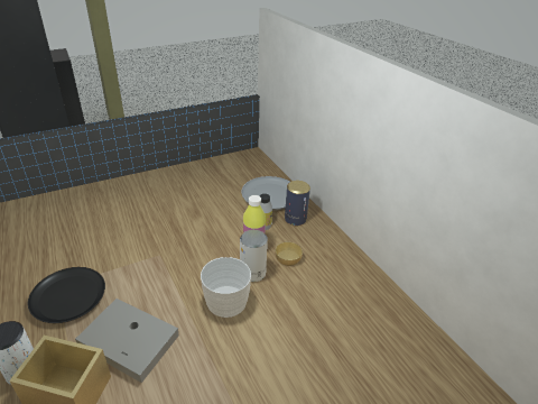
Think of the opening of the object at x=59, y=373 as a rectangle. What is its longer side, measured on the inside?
Approx. 11.2 cm.
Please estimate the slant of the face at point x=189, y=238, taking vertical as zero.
Approx. 90°.
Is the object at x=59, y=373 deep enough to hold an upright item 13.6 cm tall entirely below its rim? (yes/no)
No.
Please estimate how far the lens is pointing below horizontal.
Approx. 35°.
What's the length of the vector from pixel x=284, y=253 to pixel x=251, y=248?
Approx. 18.2 cm.
